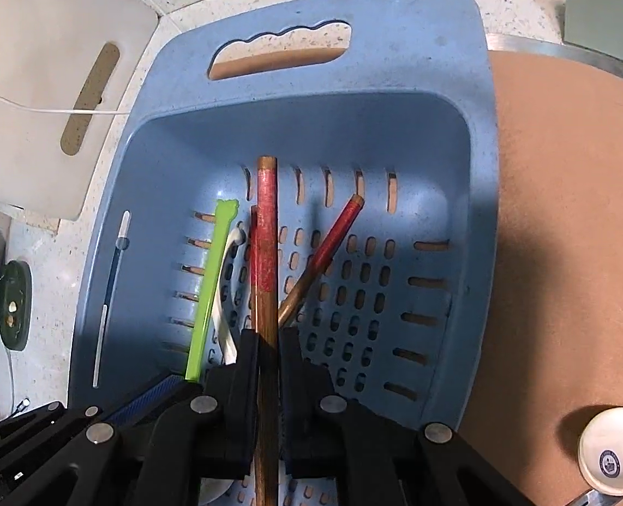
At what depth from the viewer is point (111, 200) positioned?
15.5 cm

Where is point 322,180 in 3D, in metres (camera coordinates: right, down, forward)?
(0.006, -0.040, 0.183)

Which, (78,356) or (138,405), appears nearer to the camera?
(138,405)

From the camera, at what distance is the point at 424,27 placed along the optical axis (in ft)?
0.338

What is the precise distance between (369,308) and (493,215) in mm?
93

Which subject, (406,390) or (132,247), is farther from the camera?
(132,247)

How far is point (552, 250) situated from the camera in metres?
0.122

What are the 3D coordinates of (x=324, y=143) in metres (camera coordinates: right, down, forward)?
(0.007, -0.050, 0.150)

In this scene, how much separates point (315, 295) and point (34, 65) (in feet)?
1.126

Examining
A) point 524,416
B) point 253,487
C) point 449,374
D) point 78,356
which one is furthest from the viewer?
point 253,487

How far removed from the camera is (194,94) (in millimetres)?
143

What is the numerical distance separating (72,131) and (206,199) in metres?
0.206

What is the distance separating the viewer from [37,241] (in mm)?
334

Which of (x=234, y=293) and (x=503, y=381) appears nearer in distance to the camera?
(x=503, y=381)

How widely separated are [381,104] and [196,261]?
15.1 centimetres

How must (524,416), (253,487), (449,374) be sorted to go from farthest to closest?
1. (253,487)
2. (524,416)
3. (449,374)

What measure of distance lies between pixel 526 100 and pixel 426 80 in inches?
3.36

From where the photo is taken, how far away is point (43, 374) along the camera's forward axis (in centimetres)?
28.8

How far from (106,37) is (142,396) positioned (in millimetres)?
370

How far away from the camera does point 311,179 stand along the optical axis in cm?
18.5

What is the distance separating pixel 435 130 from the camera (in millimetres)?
114

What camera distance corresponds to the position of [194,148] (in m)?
0.180

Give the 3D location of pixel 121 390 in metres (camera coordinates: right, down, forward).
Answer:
(-0.113, 0.085, 0.169)
